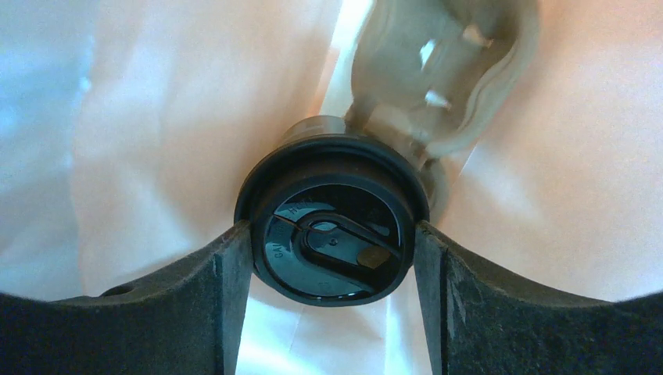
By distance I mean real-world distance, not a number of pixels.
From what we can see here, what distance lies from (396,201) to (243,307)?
7.2 cm

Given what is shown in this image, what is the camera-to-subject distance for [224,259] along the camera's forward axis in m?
0.105

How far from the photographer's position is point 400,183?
14.6cm

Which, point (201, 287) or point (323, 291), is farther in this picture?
point (323, 291)

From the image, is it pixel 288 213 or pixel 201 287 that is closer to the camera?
pixel 201 287

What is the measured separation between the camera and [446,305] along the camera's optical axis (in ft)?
0.337

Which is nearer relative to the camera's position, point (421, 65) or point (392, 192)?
point (392, 192)

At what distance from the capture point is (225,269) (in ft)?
0.343

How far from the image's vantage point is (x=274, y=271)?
15.3 centimetres

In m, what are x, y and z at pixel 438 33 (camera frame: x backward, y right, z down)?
(-0.159, 0.047, -0.075)

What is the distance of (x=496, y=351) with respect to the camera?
7.1 cm

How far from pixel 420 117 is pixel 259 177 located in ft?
0.280

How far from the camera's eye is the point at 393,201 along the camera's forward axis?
0.137 m

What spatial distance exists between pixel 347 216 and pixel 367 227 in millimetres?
10

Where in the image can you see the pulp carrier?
[446, 70]

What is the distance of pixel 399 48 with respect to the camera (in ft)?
0.534

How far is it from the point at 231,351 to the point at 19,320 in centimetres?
7.9

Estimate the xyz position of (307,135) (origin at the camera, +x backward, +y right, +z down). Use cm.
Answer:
(-14.7, -1.3, -2.5)

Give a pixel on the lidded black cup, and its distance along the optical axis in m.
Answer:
(313,167), 0.136 m
